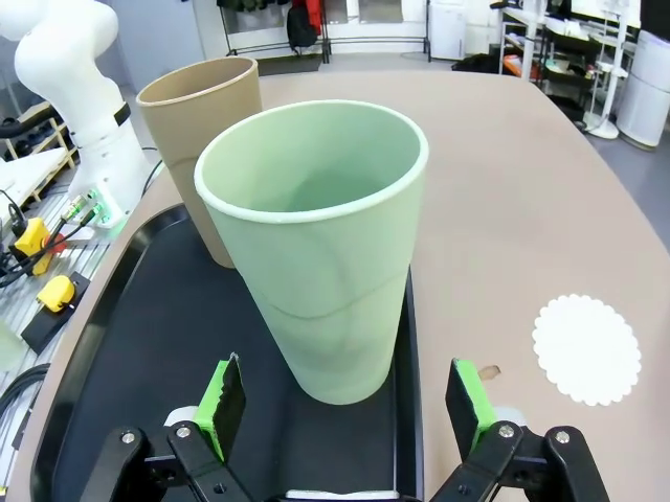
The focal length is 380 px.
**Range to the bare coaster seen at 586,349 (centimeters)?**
The distance between the lens and the bare coaster seen at 586,349 is 23.3 centimeters.

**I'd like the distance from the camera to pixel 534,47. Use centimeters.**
The depth of pixel 534,47 is 208.5 centimeters.

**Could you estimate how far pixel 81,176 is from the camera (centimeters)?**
Pixel 81,176 lies at roughly 55.7 centimeters from the camera.

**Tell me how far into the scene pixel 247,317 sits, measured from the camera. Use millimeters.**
Seen from the camera, pixel 247,317 lies at a depth of 279 millimeters.

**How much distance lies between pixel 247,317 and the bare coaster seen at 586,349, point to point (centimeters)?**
Measured point to point, pixel 247,317 and the bare coaster seen at 586,349 are 25.7 centimeters apart.

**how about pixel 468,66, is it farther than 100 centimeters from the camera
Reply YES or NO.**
YES

